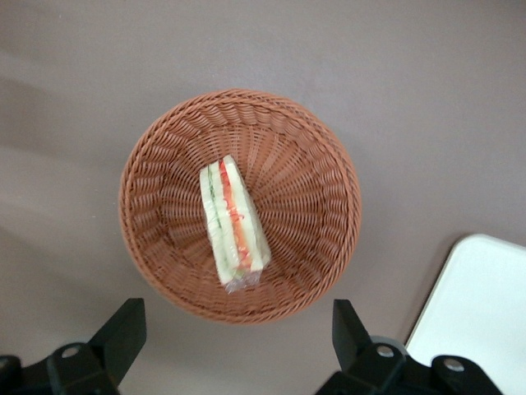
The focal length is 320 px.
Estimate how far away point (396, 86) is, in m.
0.400
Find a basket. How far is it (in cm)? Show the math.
Location: (297, 169)
Edge pixels: (120, 206), (360, 206)
Span in pixels = 360 - 120 = 240 px
Physical span ~ 28.9 cm
Depth = focal length * physical span / span in pixels = 320 * 28.9 / 240 = 38.5 cm
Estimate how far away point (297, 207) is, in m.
0.421
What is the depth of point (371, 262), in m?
0.453
